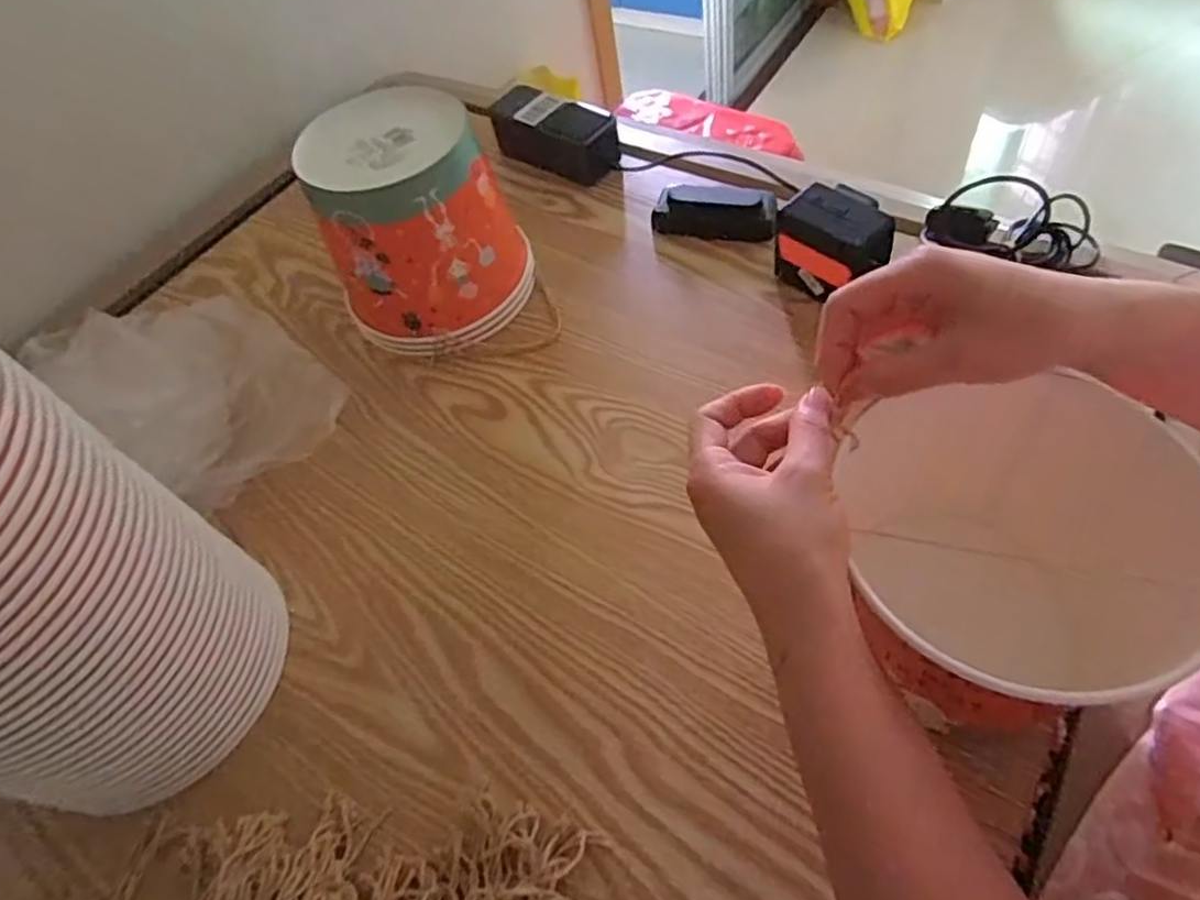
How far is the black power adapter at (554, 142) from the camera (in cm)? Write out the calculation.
Edge pixels: (489, 114), (620, 157)
True size: about 13.6 cm
Size in pixels = sqrt((620 - 489)^2 + (157 - 114)^2) = 138 px
Focal length: about 730 px
Distance from the camera = focal length * true size / size in pixels = 730 * 13.6 / 138 = 71.9 cm
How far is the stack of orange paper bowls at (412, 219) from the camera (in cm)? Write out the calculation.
Edge pixels: (359, 95), (474, 343)
True size: about 21.6 cm
Size in pixels = sqrt((474 - 359)^2 + (343 - 95)^2) = 273 px
Distance from the camera = focal length * true size / size in pixels = 730 * 21.6 / 273 = 57.8 cm
